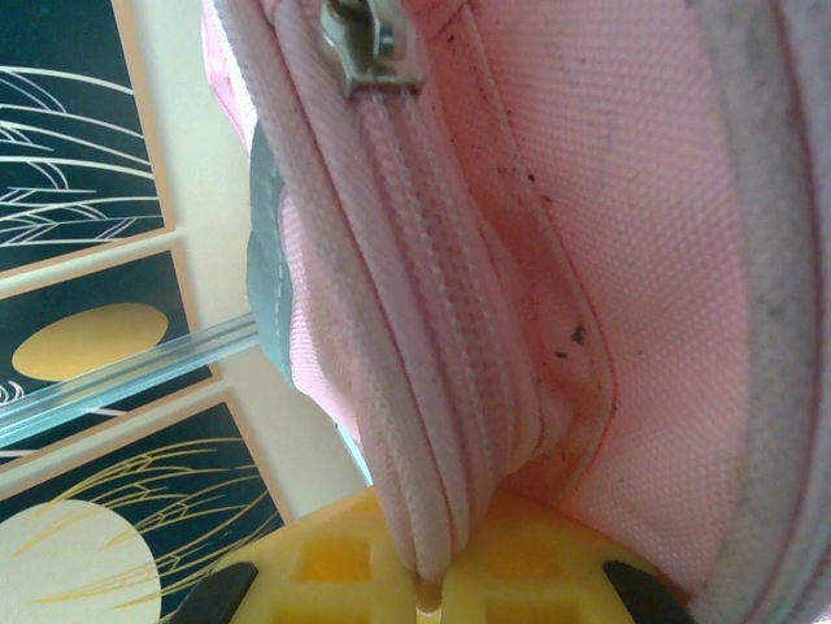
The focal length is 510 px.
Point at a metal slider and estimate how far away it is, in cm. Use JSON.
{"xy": [368, 35], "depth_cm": 5.5}
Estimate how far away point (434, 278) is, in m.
0.06
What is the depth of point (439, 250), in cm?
6.1
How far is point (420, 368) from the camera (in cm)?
6.0
